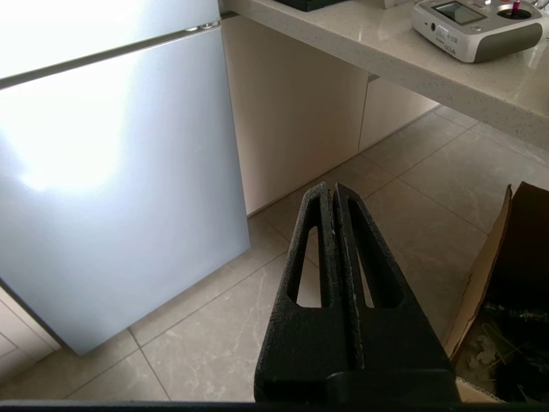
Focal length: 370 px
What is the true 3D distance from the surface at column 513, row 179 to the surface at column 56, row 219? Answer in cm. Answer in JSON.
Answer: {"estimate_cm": 168.7}
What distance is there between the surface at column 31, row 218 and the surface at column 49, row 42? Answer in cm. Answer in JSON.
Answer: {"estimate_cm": 35.1}
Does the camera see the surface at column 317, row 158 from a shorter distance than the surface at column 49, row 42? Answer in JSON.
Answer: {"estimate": false}
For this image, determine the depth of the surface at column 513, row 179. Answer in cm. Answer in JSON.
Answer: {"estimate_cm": 155.5}
